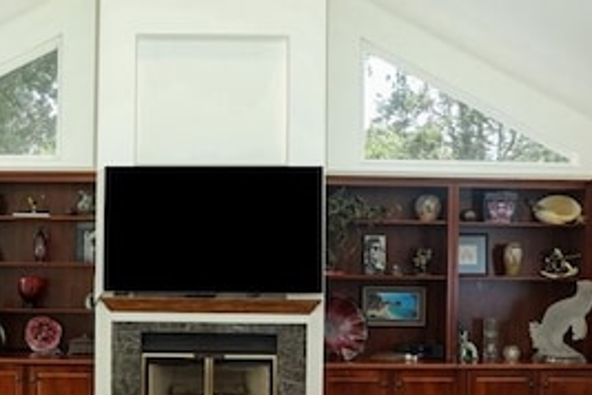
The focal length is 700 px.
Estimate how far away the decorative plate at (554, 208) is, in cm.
549.6
